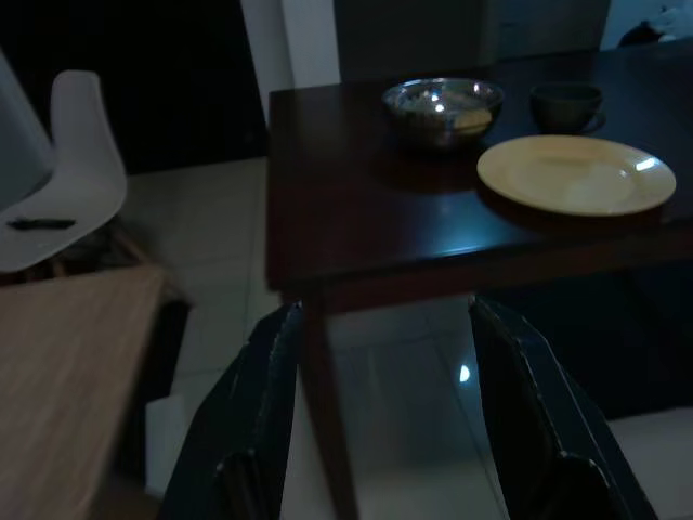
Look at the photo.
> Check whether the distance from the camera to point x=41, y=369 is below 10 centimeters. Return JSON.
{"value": false}
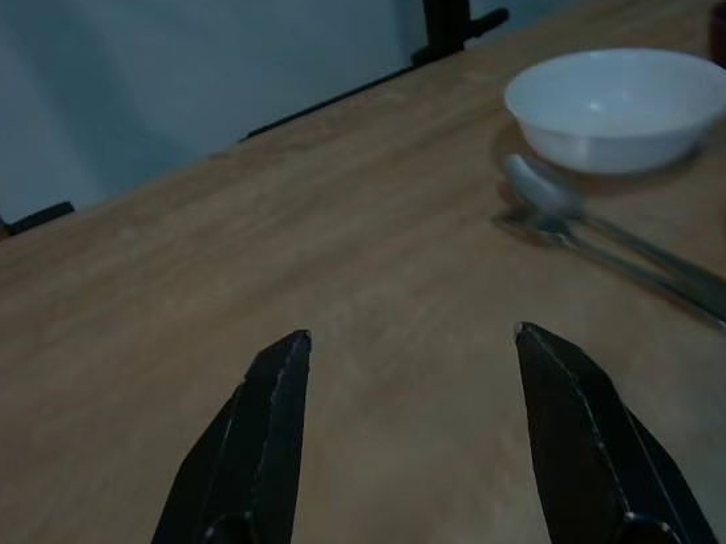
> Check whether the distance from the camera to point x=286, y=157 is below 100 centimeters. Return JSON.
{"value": true}
